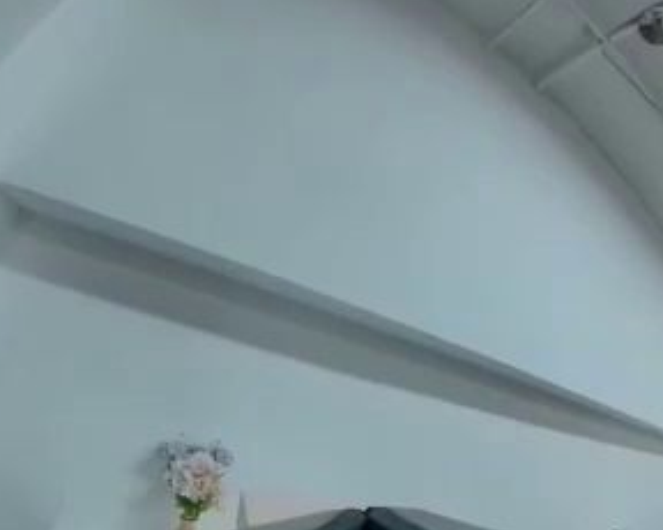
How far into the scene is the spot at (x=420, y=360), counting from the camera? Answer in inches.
43.2in
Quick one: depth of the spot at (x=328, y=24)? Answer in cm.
120.8cm
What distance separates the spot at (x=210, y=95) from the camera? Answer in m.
0.927m
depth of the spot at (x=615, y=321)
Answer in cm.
147.4cm
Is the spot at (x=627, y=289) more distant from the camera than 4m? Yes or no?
no
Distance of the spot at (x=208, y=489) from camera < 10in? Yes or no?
no
